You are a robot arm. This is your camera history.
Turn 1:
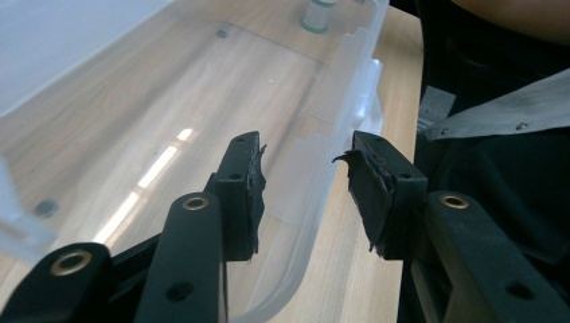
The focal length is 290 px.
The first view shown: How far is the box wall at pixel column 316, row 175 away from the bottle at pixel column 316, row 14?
It's about 312 mm.
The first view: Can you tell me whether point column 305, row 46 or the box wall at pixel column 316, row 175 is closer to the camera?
The box wall at pixel column 316, row 175 is closer to the camera.
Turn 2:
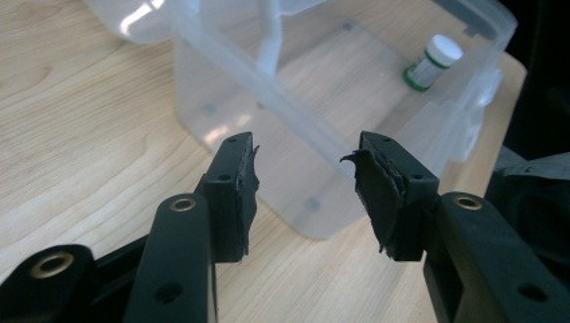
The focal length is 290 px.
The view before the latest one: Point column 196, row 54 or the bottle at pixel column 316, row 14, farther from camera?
The bottle at pixel column 316, row 14 is further.
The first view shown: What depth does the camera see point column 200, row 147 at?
Around 248 mm.
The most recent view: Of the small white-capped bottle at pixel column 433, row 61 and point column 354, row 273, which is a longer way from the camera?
That would be the small white-capped bottle at pixel column 433, row 61.
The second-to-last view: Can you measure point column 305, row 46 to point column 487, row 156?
The distance is about 241 mm.
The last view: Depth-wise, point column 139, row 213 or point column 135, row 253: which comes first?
The nearer one is point column 135, row 253.
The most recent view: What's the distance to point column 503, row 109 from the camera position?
Around 414 mm.
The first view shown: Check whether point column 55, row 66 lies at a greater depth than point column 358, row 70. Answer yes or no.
yes
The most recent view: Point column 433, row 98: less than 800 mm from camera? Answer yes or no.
yes
